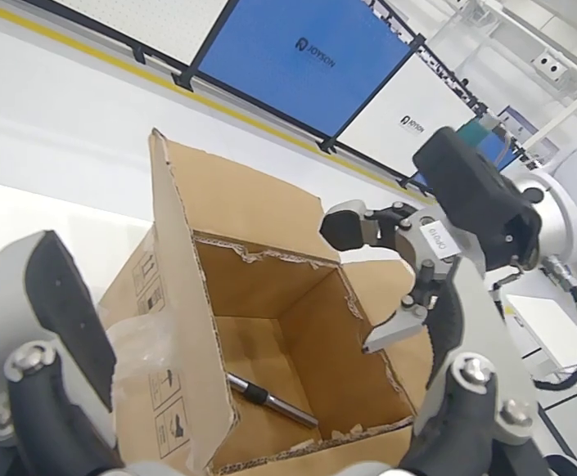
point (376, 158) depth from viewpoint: 3.8 m
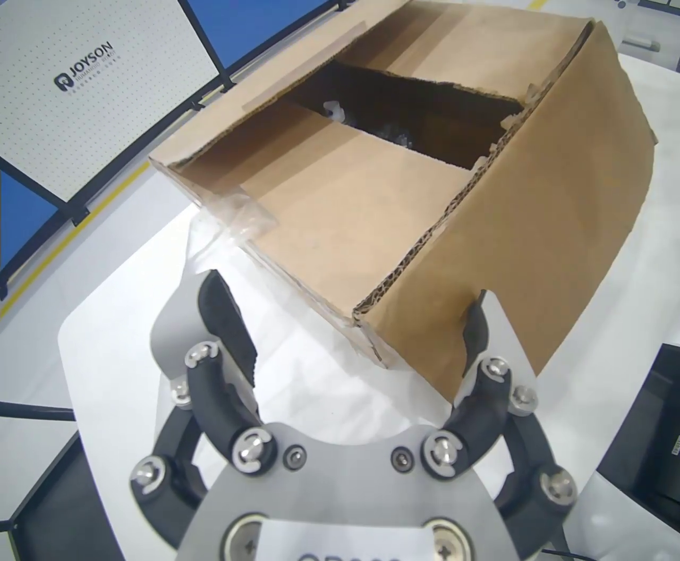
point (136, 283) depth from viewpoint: 0.4 m
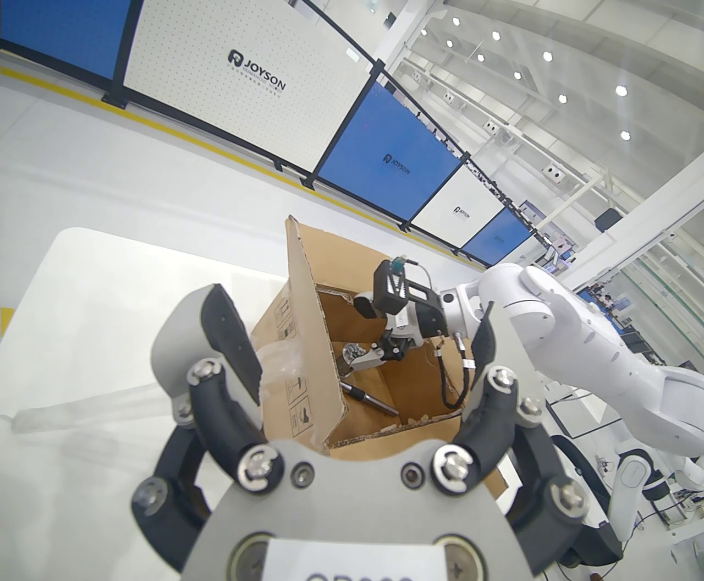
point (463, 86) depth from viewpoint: 6.6 m
